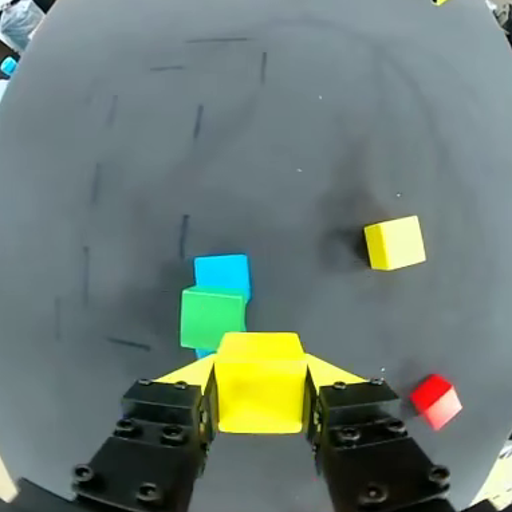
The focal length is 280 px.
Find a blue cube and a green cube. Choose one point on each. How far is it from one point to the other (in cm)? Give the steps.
Blue cube: at (224, 271), depth ≈ 16.8 cm
Green cube: at (212, 311), depth ≈ 13.9 cm
Gap across the image ≈ 1.9 cm
Depth gap = 16.8 − 13.9 = 2.9 cm
Distance = √(gap across the image² + depth gap²) = √(1.9² + 2.9²) = 3.5 cm
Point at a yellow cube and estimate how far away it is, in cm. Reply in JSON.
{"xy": [394, 241], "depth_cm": 16.3}
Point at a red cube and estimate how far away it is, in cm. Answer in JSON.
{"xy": [436, 400], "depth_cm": 15.9}
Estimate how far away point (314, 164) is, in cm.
19.7
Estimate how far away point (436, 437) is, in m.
0.185
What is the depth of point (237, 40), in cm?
20.3
